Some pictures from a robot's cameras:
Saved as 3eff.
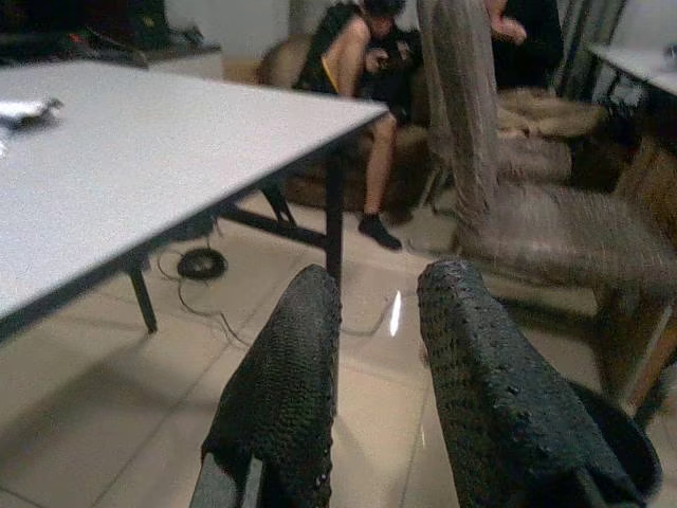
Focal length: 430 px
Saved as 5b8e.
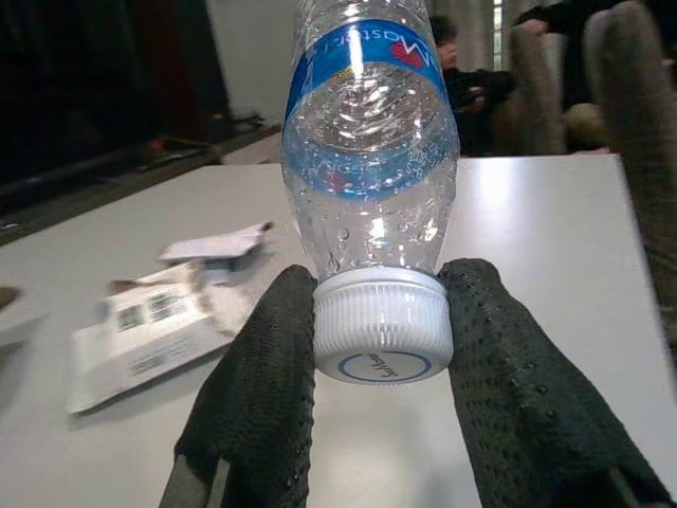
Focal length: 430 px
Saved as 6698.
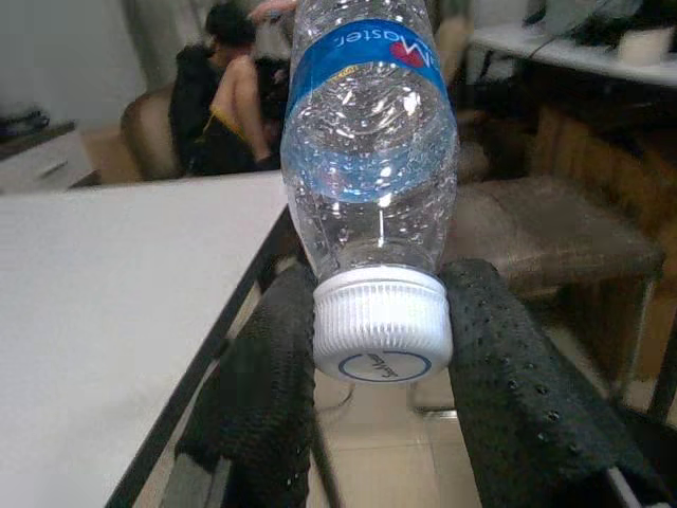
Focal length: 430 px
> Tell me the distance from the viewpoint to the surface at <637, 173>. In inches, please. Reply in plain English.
From the viewpoint of this photo, the surface at <637, 173> is 33.2 inches away.
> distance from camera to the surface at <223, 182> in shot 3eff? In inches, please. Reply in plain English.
Along the camera's viewing axis, the surface at <223, 182> in shot 3eff is 15.6 inches out.
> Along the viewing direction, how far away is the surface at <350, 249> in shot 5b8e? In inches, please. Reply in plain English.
Looking through the camera, the surface at <350, 249> in shot 5b8e is about 3.8 inches away.
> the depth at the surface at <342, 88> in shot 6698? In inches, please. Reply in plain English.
The range from the camera to the surface at <342, 88> in shot 6698 is 4.3 inches.
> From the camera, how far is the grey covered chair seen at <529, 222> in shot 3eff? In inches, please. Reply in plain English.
The distance between the lens and the grey covered chair seen at <529, 222> in shot 3eff is 37.8 inches.
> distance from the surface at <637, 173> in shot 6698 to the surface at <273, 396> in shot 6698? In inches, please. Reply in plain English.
The real-world distance between the surface at <637, 173> in shot 6698 and the surface at <273, 396> in shot 6698 is approximately 39.3 inches.
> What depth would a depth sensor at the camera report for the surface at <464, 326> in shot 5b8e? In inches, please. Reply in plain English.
The camera sees the surface at <464, 326> in shot 5b8e at a depth of 3.2 inches.
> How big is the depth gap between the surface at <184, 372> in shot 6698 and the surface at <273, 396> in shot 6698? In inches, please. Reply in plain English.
The offset in depth of the surface at <184, 372> in shot 6698 relative to the surface at <273, 396> in shot 6698 is 7.8 inches.
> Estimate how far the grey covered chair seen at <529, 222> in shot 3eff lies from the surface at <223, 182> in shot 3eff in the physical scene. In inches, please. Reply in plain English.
The surface at <223, 182> in shot 3eff and the grey covered chair seen at <529, 222> in shot 3eff are 30.5 inches apart.
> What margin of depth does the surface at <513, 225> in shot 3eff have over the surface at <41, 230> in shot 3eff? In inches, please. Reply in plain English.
The offset in depth of the surface at <513, 225> in shot 3eff relative to the surface at <41, 230> in shot 3eff is 24.8 inches.
